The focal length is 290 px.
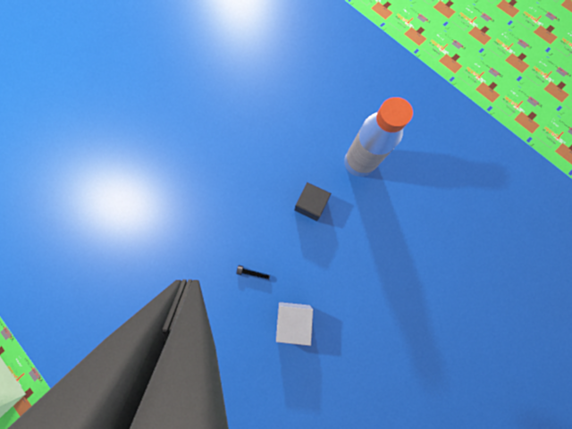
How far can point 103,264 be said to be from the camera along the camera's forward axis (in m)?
0.37

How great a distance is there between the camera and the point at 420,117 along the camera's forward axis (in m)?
0.42

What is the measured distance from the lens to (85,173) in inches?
15.36

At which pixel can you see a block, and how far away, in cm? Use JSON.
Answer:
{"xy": [312, 201], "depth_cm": 35.5}

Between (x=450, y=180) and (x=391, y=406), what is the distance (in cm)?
29.3

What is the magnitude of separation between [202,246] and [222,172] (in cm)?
10.6

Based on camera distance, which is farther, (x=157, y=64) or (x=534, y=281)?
(x=157, y=64)

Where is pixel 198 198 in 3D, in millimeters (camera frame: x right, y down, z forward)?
(-122, -22, 387)

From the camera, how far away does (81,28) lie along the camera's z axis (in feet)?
1.43

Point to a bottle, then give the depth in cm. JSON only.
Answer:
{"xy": [378, 137], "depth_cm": 29.9}

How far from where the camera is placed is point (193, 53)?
1.414ft

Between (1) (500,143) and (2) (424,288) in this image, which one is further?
(1) (500,143)

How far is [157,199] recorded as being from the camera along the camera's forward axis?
385 mm

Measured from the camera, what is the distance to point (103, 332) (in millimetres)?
351

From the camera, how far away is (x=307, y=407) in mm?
341

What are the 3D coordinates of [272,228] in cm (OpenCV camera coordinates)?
(-2.0, 1.8, 38.1)

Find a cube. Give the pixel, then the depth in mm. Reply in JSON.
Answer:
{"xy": [294, 323], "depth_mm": 322}

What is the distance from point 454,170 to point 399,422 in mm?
322

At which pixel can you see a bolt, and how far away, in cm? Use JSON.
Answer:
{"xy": [251, 273], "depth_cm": 36.1}

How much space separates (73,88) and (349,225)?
45.7 cm
